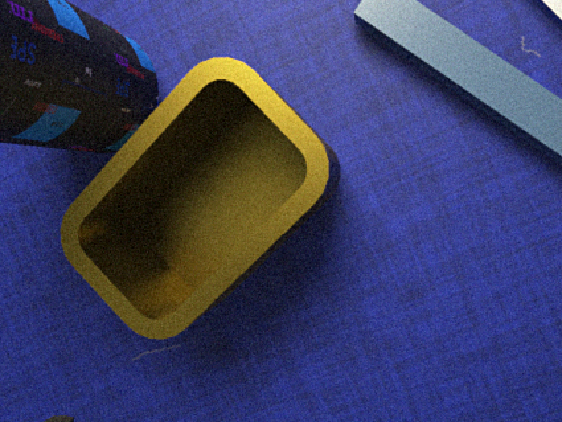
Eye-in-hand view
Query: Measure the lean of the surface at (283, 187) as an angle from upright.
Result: About 90 degrees.
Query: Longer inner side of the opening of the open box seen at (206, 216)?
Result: About 8 cm.
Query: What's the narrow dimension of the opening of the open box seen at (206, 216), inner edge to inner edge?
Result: About 5 cm.
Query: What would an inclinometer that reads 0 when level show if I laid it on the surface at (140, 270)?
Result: About 90 degrees.
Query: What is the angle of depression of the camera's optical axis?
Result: About 79 degrees.
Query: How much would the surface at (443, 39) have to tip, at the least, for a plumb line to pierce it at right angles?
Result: About 0 degrees.
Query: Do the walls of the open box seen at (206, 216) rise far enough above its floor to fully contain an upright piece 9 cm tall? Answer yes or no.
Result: No.
